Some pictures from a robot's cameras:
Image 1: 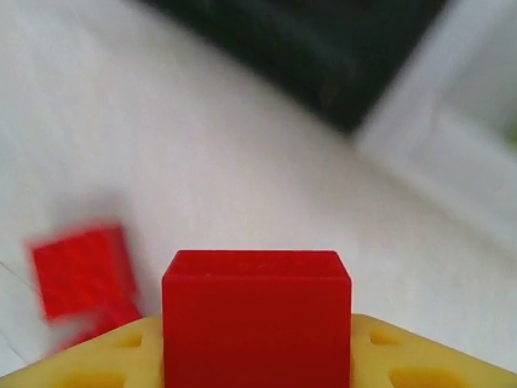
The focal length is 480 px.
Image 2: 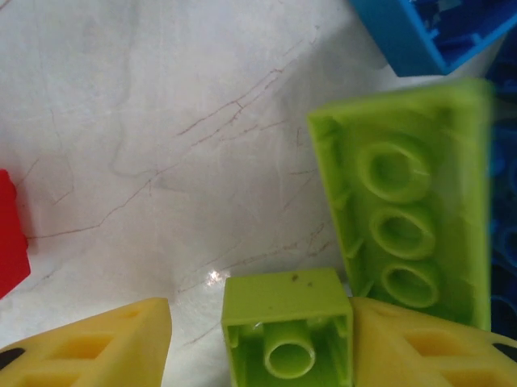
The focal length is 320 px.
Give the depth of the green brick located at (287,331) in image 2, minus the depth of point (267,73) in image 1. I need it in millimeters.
-81 mm.

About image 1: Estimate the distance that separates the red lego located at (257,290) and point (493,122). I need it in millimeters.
Roughly 144 mm.

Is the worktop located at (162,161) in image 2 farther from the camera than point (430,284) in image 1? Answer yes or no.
No.

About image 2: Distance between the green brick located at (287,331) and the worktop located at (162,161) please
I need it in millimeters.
Roughly 54 mm.

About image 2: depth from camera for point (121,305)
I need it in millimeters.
Roughly 100 mm.

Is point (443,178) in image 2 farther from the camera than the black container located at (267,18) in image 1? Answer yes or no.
No.

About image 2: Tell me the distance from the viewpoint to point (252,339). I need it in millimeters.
Roughly 89 mm.

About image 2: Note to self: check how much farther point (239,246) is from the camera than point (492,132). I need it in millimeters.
Roughly 22 mm.

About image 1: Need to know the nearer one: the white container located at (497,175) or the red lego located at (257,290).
The red lego.

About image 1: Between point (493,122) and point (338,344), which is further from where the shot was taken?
Point (493,122).

